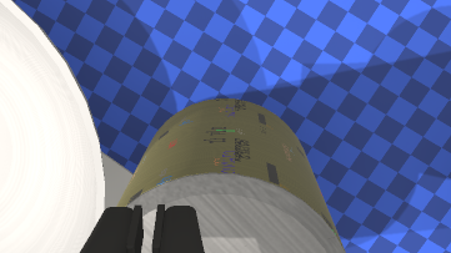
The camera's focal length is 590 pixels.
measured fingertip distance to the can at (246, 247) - 4 cm
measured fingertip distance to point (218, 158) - 5 cm
